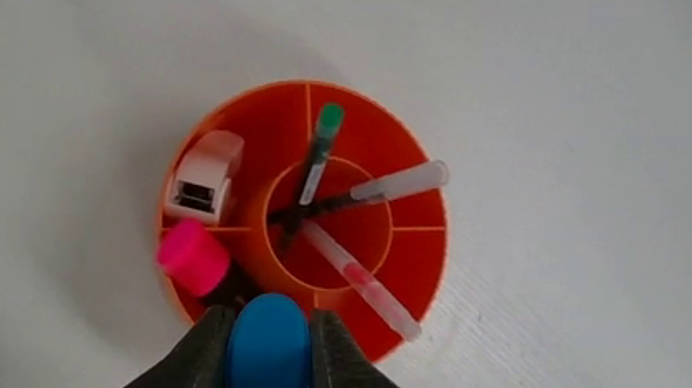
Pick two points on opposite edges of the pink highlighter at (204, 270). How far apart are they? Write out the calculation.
Real span ≈ 2.6 cm
Edge pixels: (186, 289), (226, 249)
Apparent span = √((226 − 186)² + (289 − 249)²) = 57 px
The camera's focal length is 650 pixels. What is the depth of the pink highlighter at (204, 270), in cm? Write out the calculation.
Depth = focal length × real span / apparent span = 650 × 2.6 / 57 = 29.6 cm
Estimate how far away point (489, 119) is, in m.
0.456
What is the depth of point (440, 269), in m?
0.332
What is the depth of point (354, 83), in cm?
42.8
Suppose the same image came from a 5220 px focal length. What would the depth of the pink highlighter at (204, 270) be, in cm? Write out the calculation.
Depth = focal length × real span / apparent span = 5220 × 2.6 / 57 = 238.1 cm
